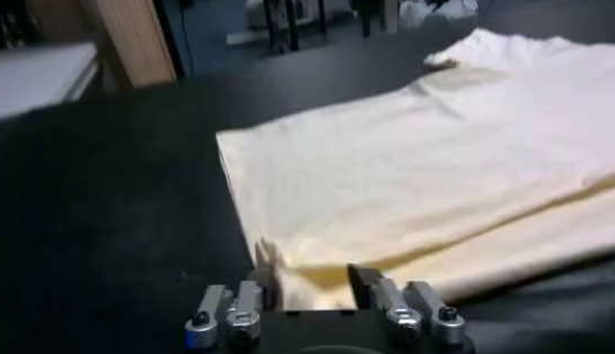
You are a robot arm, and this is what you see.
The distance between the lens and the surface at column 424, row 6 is 267cm.
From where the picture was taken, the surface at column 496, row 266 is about 27cm away.
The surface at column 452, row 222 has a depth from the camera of 29cm.
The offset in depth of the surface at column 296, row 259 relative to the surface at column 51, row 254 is -6cm.
